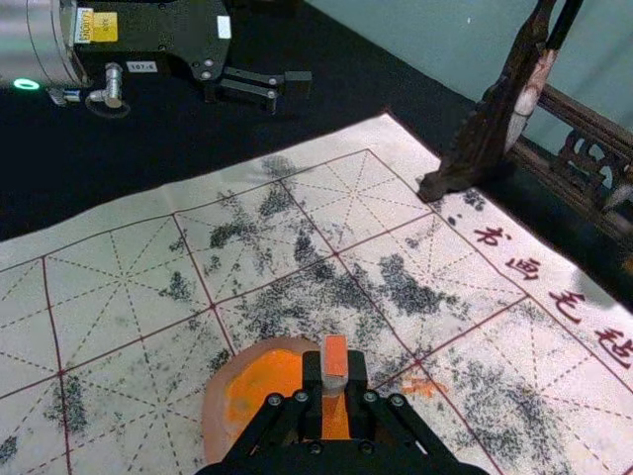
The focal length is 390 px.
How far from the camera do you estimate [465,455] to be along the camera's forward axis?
20.6 centimetres

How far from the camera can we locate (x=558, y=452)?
20.7 centimetres

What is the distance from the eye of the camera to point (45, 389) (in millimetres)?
229

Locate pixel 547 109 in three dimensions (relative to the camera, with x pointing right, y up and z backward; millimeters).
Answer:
(156, 86, -258)

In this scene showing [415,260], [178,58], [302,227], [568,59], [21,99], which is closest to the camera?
[178,58]

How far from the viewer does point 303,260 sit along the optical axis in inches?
11.54

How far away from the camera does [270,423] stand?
0.124 m

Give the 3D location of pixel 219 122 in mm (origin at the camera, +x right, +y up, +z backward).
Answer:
(-100, 122, -411)

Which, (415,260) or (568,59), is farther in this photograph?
(568,59)

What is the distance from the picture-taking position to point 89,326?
0.839 ft

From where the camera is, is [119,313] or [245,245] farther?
[245,245]

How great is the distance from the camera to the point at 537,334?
25.2 cm

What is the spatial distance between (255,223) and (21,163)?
0.235 meters

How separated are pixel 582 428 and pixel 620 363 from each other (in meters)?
0.056

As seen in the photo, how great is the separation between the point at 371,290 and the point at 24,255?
0.857 ft

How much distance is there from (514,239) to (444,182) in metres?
0.072

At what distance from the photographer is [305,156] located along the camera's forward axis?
376mm

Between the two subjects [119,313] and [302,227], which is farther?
[302,227]

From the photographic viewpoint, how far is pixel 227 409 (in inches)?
8.26

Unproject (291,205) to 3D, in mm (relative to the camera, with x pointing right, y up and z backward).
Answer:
(-19, 28, -333)

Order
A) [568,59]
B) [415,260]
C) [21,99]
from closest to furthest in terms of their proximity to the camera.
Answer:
[415,260], [568,59], [21,99]

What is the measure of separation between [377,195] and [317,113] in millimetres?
140

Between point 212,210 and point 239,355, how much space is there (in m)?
0.141
